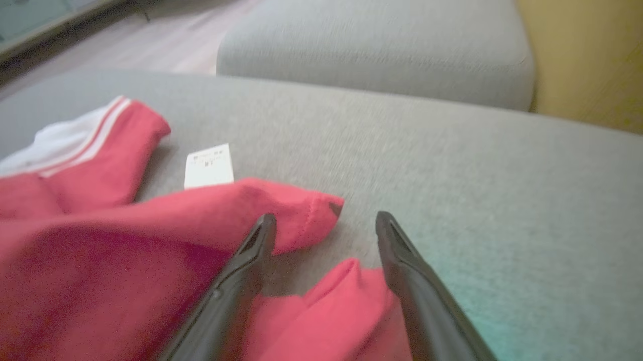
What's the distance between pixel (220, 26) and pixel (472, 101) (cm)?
169.2 centimetres
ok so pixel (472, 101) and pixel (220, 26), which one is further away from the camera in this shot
pixel (220, 26)
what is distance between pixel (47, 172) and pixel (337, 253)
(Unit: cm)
21.0 centimetres
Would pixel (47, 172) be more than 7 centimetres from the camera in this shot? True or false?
true
